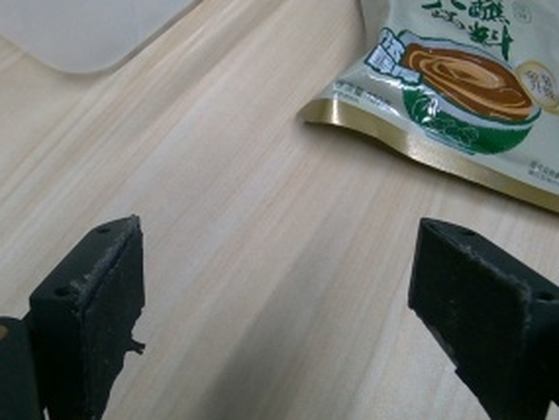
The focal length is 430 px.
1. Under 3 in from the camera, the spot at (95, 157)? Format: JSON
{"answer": false}
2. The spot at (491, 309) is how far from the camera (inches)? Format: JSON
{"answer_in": 3.0}
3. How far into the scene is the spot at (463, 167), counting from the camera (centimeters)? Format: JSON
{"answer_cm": 17.5}
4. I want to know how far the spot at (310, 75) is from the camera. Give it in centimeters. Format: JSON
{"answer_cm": 19.6}
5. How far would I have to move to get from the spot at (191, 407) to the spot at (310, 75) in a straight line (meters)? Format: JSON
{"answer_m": 0.145}
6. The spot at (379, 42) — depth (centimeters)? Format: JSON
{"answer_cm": 17.7}
